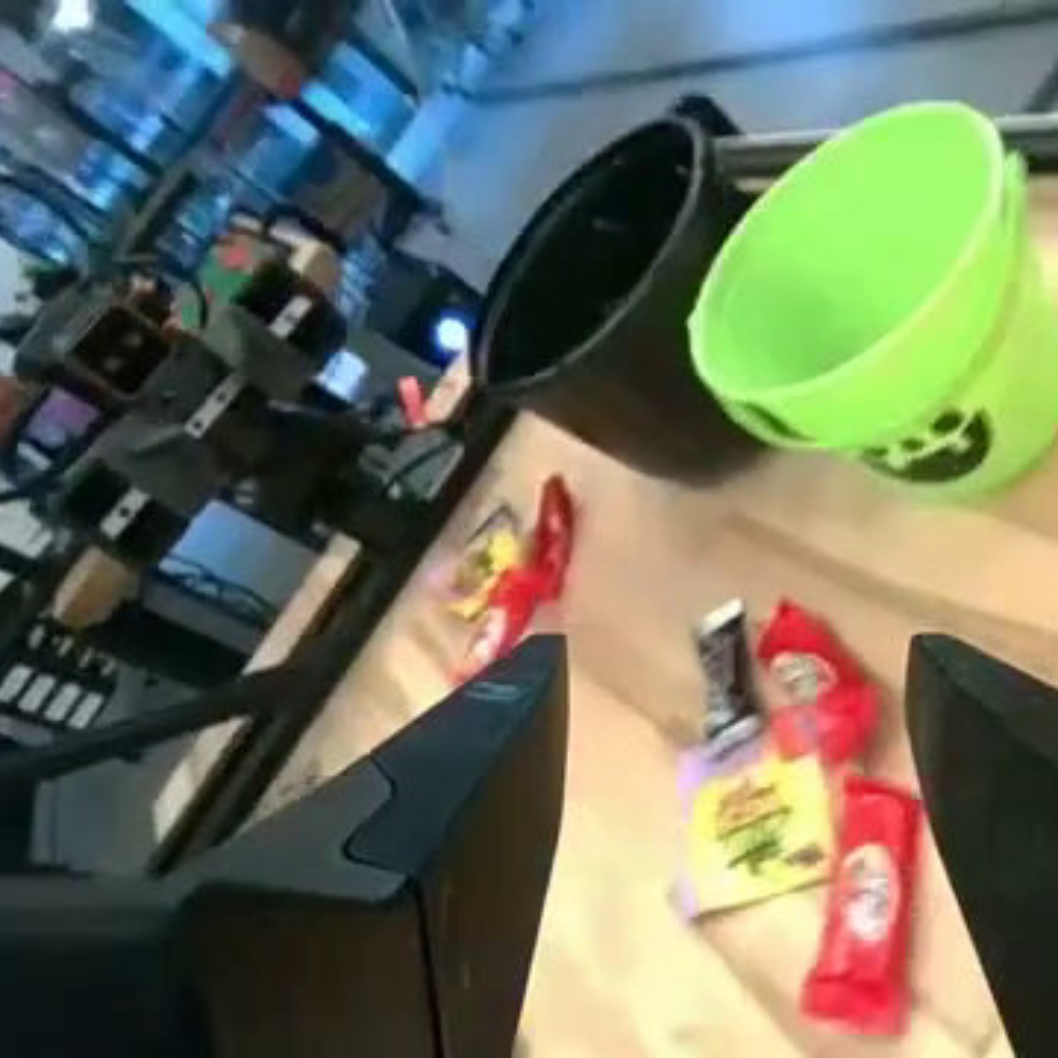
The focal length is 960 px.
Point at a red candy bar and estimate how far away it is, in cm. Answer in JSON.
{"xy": [856, 983], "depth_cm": 32.9}
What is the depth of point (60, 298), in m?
0.490
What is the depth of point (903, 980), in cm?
32.2
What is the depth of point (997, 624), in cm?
35.6
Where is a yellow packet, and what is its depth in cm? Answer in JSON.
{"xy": [756, 821], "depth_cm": 38.2}
